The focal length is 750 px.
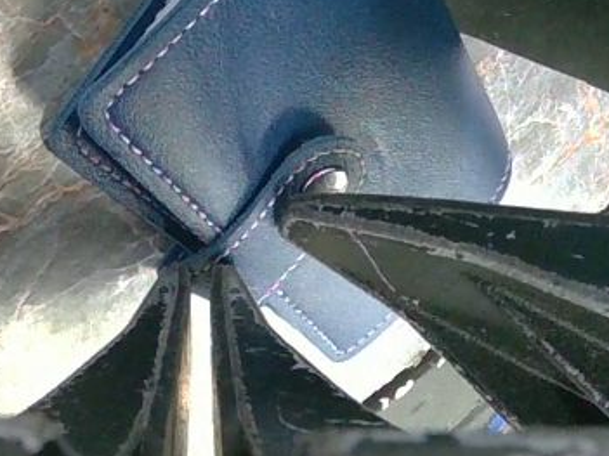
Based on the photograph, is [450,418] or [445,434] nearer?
[445,434]

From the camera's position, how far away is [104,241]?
0.460 ft

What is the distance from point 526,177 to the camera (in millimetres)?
257

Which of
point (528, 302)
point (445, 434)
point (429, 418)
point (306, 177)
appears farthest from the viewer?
point (429, 418)

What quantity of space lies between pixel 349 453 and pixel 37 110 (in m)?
0.101

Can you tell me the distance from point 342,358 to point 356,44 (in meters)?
0.080

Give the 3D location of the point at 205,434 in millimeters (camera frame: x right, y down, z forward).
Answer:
(-25, 50, 185)

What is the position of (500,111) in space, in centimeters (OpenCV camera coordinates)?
(5.7, -3.5, 23.0)

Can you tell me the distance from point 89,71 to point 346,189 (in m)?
0.056

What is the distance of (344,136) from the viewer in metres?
0.147

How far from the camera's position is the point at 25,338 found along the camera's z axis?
0.445ft

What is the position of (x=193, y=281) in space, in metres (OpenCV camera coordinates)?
(-0.021, 0.010, 0.141)

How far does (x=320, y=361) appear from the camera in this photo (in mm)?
210

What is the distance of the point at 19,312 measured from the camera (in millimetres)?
132

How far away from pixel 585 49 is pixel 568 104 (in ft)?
0.325

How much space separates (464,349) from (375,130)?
4.5 centimetres

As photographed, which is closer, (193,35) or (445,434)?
(445,434)

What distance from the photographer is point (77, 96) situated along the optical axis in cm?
11.9

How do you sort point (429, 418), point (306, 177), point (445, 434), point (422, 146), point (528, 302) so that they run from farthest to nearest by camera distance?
point (429, 418), point (422, 146), point (306, 177), point (528, 302), point (445, 434)

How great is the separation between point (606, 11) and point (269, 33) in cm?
7.1

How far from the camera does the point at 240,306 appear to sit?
11.9 centimetres

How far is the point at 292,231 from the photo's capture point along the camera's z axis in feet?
0.446
